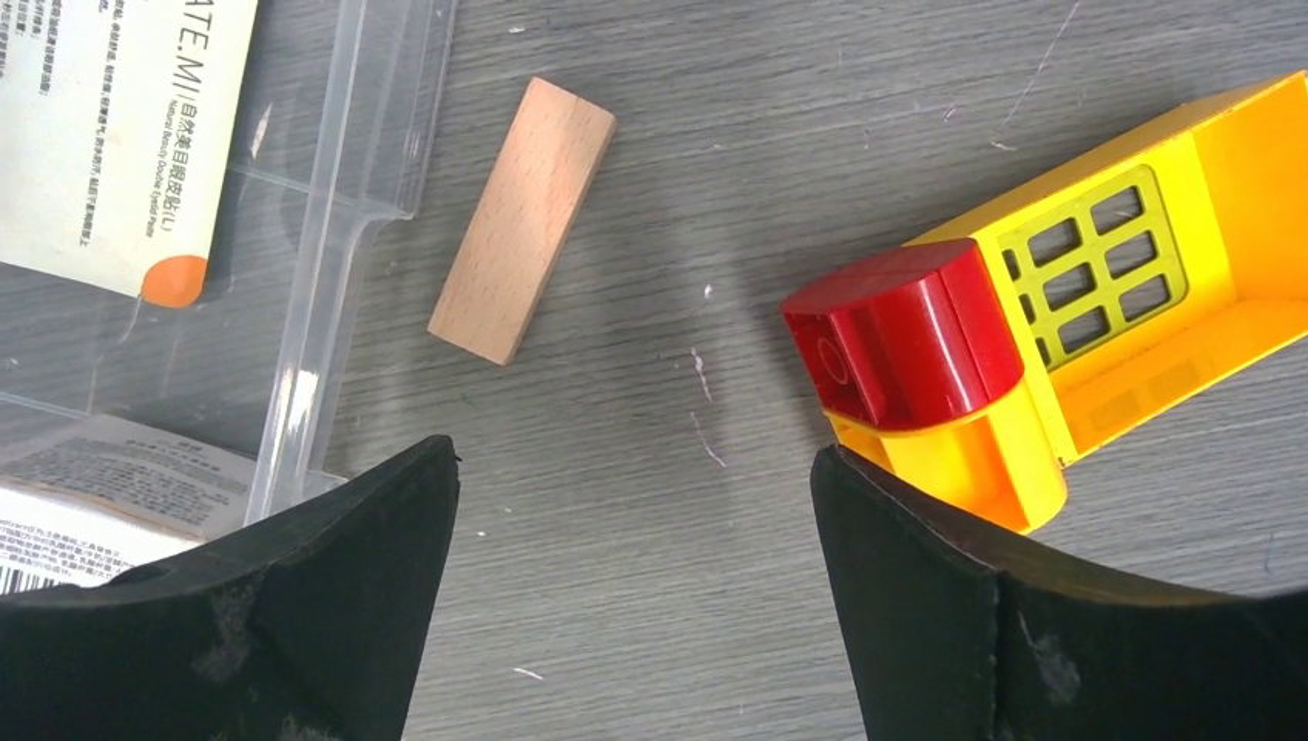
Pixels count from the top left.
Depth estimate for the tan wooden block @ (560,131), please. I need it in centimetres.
Somewhere near 17.6 centimetres.
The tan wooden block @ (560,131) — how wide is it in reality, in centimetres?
Just about 2.5 centimetres.
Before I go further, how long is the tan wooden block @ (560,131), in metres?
Around 0.074 metres, longest side.
